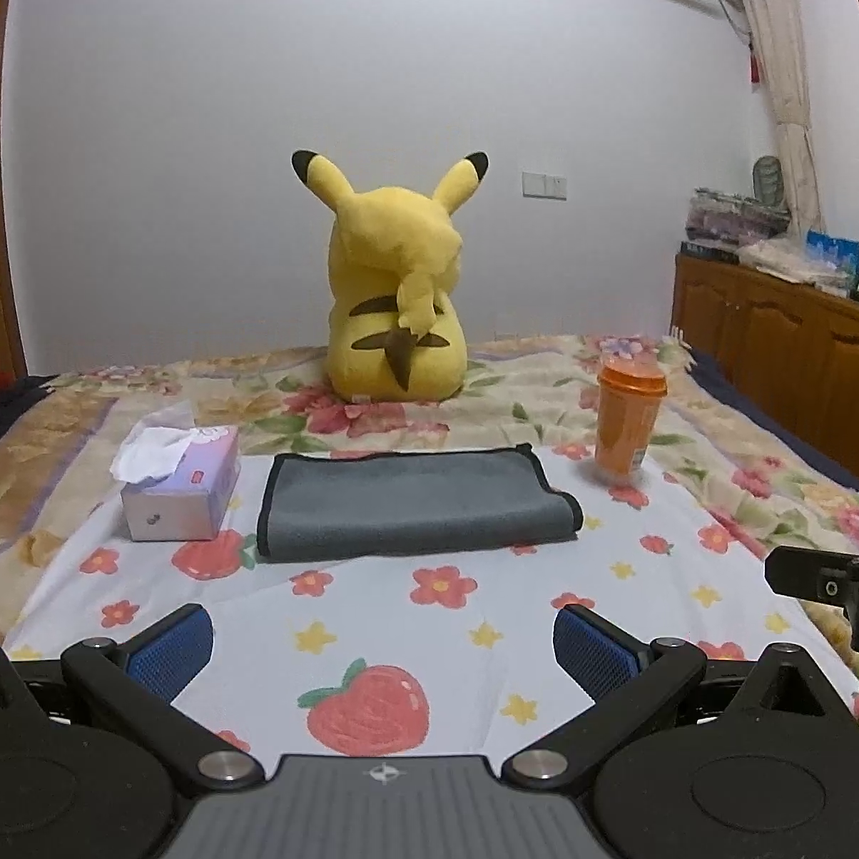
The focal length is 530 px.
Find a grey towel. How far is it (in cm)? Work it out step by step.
Location: (411, 503)
Opposite edges: (260, 509), (573, 496)
Size in the image = √((573 − 260)² + (509 − 496)²) = 313 px
Real size ≈ 30.2 cm
Distance from the camera = focal length × real size ÷ size in the image = 530 × 30.2 ÷ 313 = 51.1 cm
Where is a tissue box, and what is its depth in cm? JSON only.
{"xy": [183, 485], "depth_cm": 45.9}
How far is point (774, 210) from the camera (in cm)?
134.5
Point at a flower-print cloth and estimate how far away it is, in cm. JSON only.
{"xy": [382, 613], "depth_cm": 39.7}
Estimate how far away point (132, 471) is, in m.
0.455
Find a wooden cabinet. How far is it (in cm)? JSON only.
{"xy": [810, 364], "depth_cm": 114.0}
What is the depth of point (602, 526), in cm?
50.4
